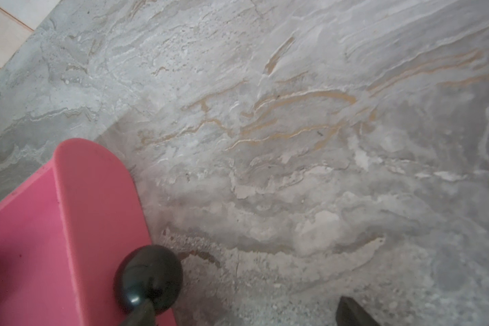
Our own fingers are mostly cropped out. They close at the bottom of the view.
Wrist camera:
distance left right from fingers to the pink drawer at <23, 265>? (Unit: cm)
Answer: left 17.5 cm
How far is it, along the gripper's heading, from the fingertips to the pink drawer at <23, 265>? (Unit: cm)
Answer: 6.7 cm
